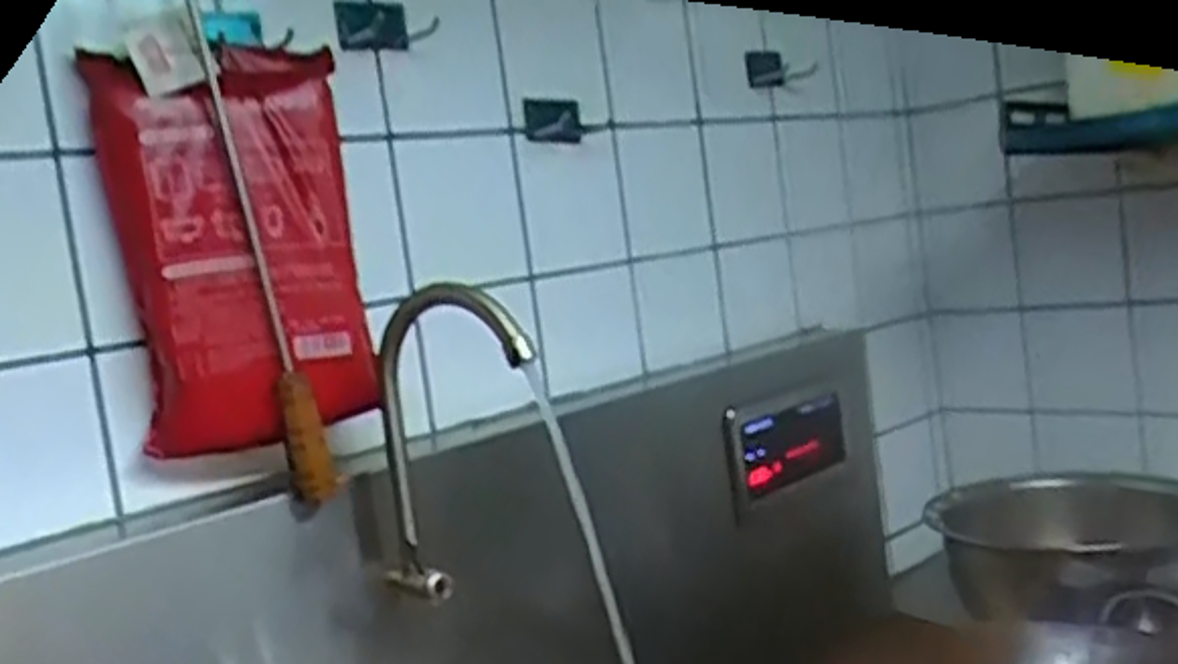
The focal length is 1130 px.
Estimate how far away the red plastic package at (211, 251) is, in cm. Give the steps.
Edge pixels: (219, 48), (273, 443)
Real size ≈ 30.5 cm
Apparent size = √((273 − 219)² + (443 − 48)²) = 399 px
Distance = focal length × real size ÷ apparent size = 1130 × 30.5 ÷ 399 = 86.4 cm
